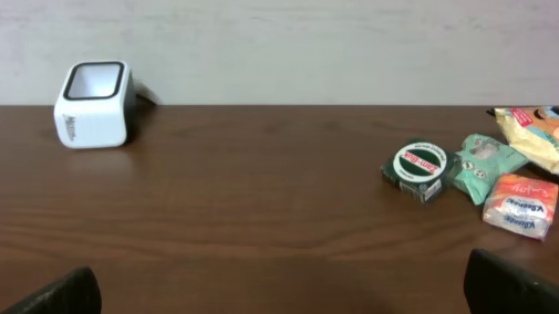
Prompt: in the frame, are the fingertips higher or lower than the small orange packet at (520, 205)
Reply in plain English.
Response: In the frame, the fingertips appear lower than the small orange packet at (520, 205).

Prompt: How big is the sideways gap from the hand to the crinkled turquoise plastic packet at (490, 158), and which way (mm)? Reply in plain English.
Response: Centering the tool tip on the crinkled turquoise plastic packet at (490, 158) calls for a sideways translation of 250 millimetres right.

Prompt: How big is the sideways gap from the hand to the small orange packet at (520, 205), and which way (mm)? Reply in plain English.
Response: Centering the tool tip on the small orange packet at (520, 205) calls for a sideways translation of 237 millimetres right.

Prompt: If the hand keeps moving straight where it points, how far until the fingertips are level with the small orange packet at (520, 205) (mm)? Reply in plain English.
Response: The along-axis distance from the fingertips to the small orange packet at (520, 205) works out to 223 millimetres.

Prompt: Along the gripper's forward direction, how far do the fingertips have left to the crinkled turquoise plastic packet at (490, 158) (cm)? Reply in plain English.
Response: The fingertips would draw even with the crinkled turquoise plastic packet at (490, 158) after a forward move of 30.6 centimetres.

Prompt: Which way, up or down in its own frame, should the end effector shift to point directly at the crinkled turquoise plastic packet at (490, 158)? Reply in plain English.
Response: In the tool frame, pointing straight at the crinkled turquoise plastic packet at (490, 158) requires the gripper to move down.

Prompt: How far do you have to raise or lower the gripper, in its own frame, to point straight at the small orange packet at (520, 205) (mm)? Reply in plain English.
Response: For the arm to point straight at the small orange packet at (520, 205), its up/down shift in the gripper's own frame is 109 millimetres down.

